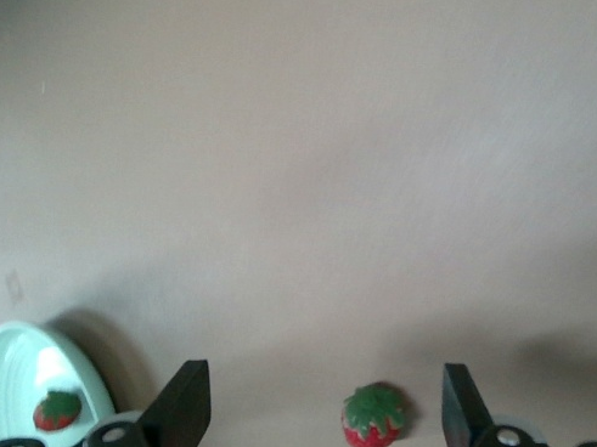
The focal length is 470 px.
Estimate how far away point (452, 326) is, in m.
0.24
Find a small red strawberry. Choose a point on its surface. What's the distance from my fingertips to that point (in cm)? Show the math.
Where the fingertips would meet: pixel (329, 379), depth ~ 16.4 cm
Small red strawberry: pixel (58, 409), depth ~ 36.8 cm
Forward = object depth - fingertip depth = 36.8 - 16.4 = 20.4 cm
Right of the fingertips ~ -22.7 cm
Down from the fingertips ~ 10.0 cm
Straight-line distance = sqrt(forward**2 + right**2 + down**2) = sqrt(20.4**2 + (-22.7)**2 + 10.0**2) = 32.1 cm
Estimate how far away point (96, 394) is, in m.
0.35
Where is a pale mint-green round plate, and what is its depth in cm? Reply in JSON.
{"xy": [29, 361], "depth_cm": 40.8}
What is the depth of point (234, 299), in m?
0.31
